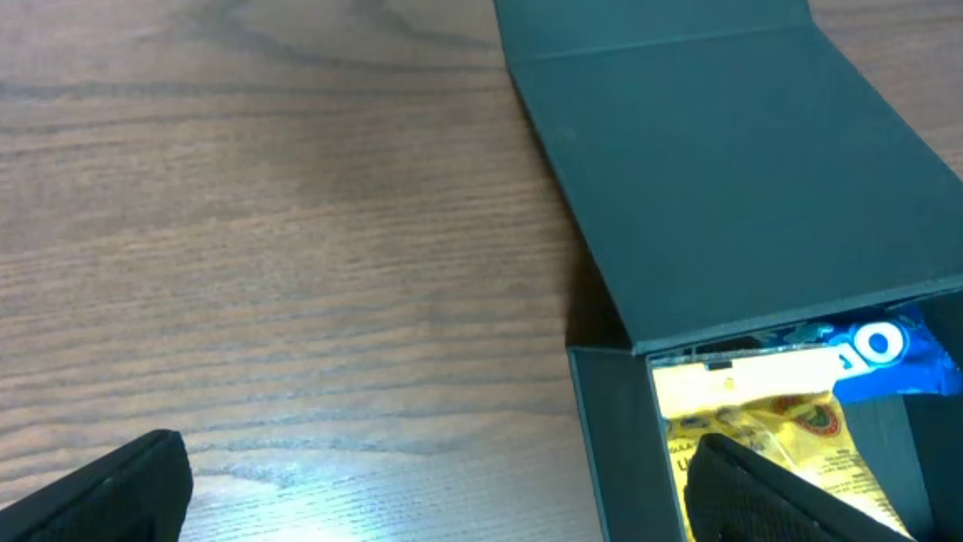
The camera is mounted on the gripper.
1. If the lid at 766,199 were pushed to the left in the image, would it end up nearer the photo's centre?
yes
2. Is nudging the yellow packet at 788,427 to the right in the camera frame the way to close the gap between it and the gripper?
no
